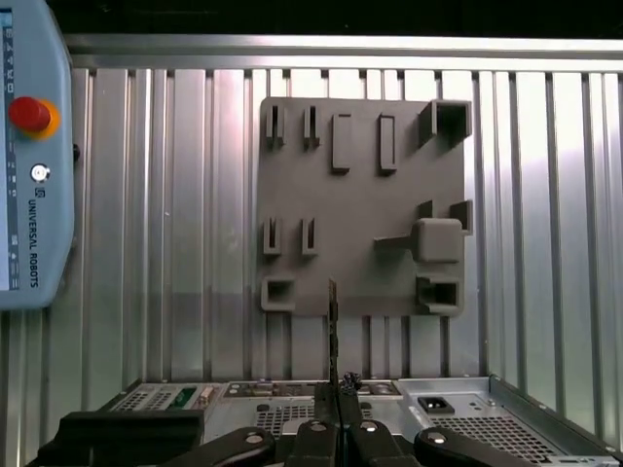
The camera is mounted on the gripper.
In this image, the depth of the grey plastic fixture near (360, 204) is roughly 38.5cm.
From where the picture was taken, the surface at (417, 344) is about 38.8cm away.
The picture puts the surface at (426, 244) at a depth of 24.6cm.
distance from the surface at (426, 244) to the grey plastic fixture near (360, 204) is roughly 14.5cm
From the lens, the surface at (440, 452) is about 10.1cm away.
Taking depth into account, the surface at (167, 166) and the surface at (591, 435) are 40.9cm apart.
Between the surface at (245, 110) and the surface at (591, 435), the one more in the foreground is the surface at (591, 435).
